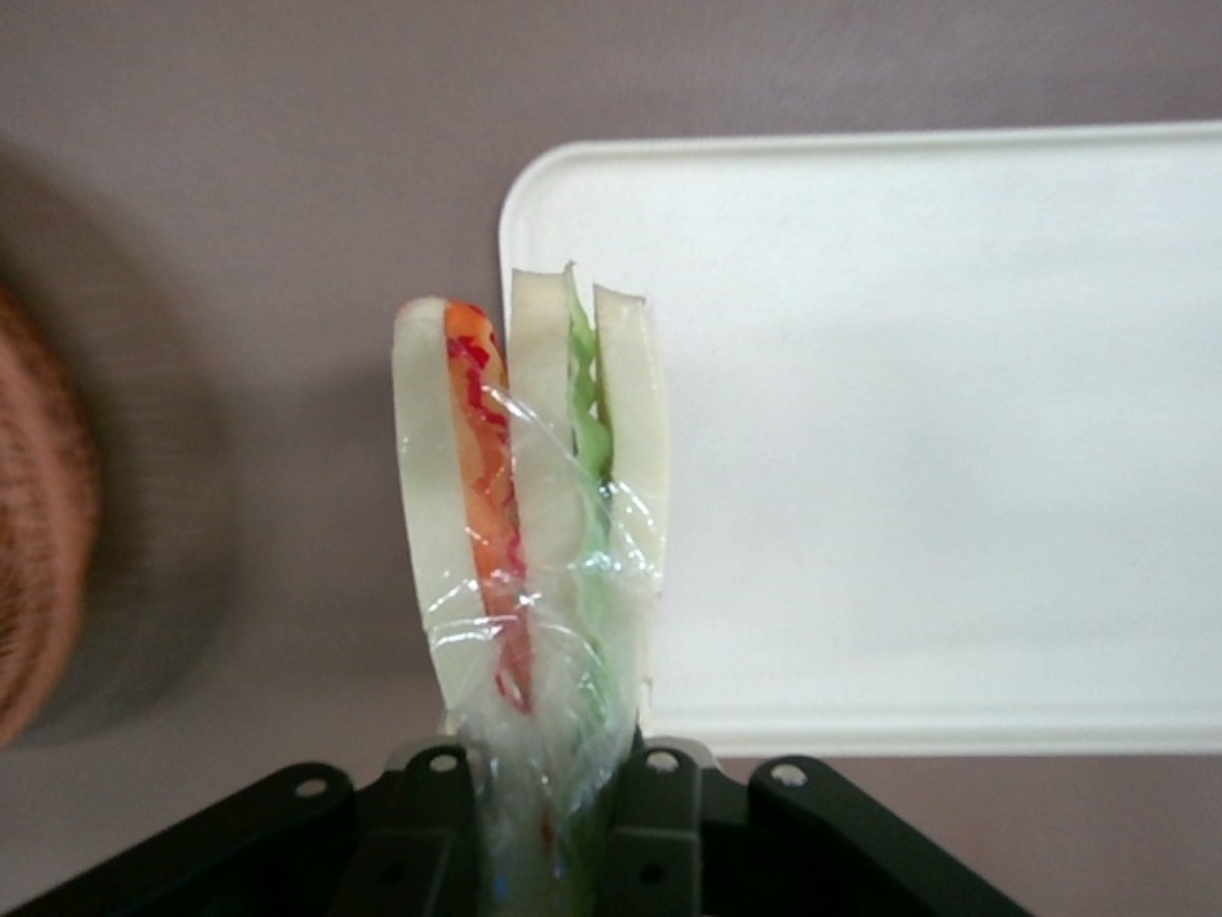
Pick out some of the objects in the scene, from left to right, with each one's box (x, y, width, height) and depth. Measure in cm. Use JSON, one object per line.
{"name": "brown wicker basket", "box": [0, 288, 99, 459], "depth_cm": 26.7}
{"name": "white rectangular tray", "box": [500, 124, 722, 631], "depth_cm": 30.7}

